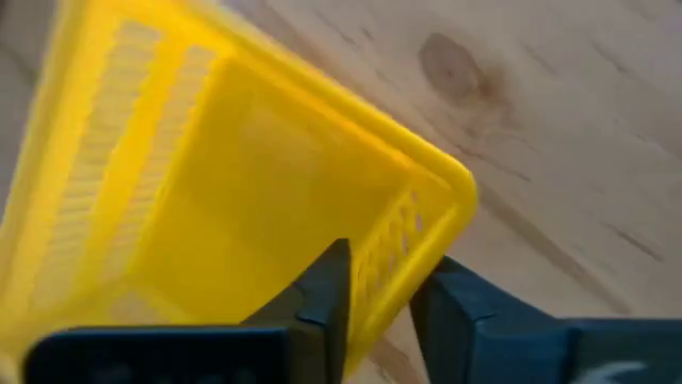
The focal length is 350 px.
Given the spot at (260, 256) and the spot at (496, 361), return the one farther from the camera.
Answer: spot at (260, 256)
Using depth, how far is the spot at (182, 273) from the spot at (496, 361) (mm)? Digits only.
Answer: 159
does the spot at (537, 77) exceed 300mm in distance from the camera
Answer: no
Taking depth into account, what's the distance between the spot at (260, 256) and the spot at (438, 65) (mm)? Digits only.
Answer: 109
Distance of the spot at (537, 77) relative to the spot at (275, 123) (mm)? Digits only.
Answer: 99
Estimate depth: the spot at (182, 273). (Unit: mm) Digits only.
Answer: 172
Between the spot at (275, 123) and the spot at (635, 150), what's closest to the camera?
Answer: spot at (635, 150)
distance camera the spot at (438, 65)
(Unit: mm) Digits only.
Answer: 126
